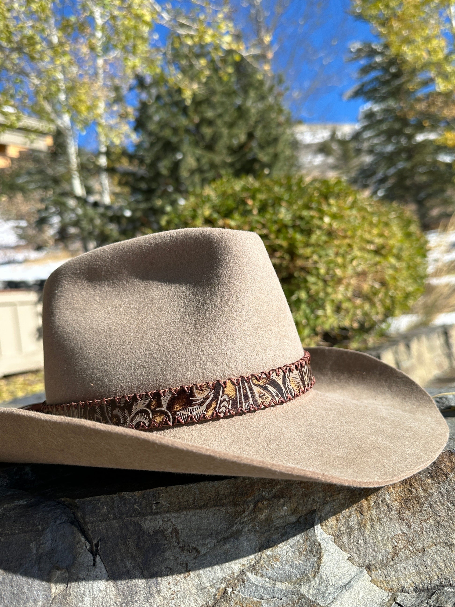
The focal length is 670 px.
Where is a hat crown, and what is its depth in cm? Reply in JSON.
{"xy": [165, 315], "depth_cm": 48.1}
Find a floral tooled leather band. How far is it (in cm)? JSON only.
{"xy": [194, 400], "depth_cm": 45.0}
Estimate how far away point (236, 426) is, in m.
0.450
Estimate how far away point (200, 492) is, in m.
0.462
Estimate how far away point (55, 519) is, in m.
0.447
